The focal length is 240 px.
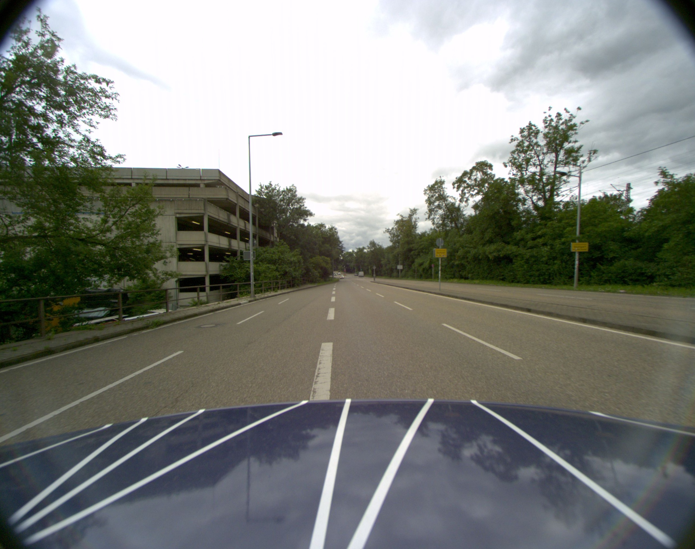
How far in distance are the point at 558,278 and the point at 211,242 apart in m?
29.8

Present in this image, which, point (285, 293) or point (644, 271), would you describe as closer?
point (644, 271)

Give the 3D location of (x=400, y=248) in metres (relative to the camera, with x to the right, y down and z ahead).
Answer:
(12.19, -6.86, 58.07)

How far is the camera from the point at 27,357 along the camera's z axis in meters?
5.28

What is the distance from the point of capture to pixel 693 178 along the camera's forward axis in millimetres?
13317

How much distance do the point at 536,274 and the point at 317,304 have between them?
18.0 metres

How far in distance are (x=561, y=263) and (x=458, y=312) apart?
1433 centimetres

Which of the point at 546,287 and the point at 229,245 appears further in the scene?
the point at 229,245

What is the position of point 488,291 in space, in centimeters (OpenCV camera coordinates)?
(981, 103, 1718)

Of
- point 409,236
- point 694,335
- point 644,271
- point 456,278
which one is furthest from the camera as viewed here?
point 409,236

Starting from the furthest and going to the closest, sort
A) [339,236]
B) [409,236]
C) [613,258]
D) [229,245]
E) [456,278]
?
[339,236] → [409,236] → [456,278] → [229,245] → [613,258]

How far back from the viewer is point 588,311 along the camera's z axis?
28.7 ft

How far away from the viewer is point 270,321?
931cm

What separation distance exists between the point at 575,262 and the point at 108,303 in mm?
35750

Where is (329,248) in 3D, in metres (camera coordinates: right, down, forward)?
(-4.14, -6.29, 52.74)

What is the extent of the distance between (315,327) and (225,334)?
2.74m

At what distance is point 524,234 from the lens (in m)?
20.5

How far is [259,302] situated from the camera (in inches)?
644

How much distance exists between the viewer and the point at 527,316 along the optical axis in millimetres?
8187

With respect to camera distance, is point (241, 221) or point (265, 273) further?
point (241, 221)

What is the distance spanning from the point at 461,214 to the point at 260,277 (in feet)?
102

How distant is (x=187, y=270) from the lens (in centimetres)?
2265

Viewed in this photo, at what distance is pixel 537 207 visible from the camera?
860 inches
